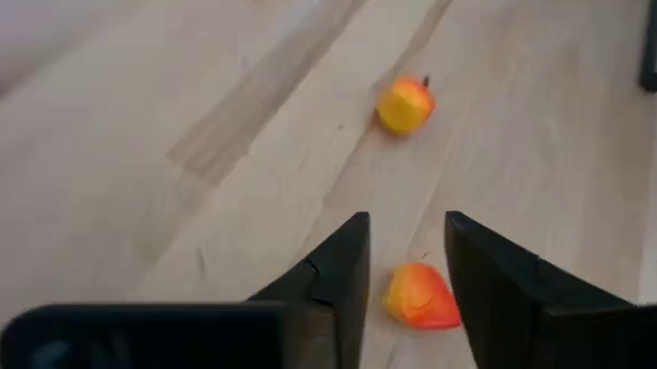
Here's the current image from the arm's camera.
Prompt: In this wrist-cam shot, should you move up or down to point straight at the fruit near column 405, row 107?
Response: up

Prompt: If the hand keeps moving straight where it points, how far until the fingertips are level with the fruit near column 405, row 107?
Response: 4.0 in

